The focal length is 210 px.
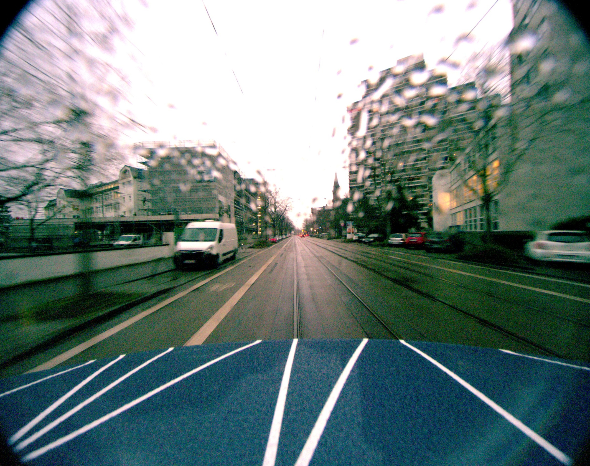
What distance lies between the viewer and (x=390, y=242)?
2106cm

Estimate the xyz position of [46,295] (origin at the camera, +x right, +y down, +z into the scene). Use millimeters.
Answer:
(-7421, 1802, 6160)

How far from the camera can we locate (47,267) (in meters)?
7.41

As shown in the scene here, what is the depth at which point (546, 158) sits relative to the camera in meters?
16.9

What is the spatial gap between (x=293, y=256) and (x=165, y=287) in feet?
31.1

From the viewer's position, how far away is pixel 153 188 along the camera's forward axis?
45300 millimetres

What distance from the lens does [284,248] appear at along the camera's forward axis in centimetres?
2443

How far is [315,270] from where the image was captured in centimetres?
939

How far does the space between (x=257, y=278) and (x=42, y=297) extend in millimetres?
6156

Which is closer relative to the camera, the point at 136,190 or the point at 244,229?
the point at 136,190

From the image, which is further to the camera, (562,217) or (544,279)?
(562,217)

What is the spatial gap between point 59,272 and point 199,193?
4171cm

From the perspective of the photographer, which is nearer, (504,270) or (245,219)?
(504,270)

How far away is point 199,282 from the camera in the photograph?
8.11 metres

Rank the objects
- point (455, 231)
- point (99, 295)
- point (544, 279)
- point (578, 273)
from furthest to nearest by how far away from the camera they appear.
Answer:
point (455, 231) > point (578, 273) > point (544, 279) > point (99, 295)

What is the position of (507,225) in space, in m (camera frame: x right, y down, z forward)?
(18.32, -0.82, 17.99)

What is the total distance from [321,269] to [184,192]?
45.4 m

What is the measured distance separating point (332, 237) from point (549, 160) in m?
40.3

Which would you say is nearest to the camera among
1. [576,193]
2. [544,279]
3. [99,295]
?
[99,295]

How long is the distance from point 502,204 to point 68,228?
65.8m

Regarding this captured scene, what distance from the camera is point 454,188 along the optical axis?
32622mm

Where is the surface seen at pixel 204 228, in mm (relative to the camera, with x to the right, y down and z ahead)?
(-4864, -378, 10973)

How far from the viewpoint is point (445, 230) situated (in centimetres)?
3516
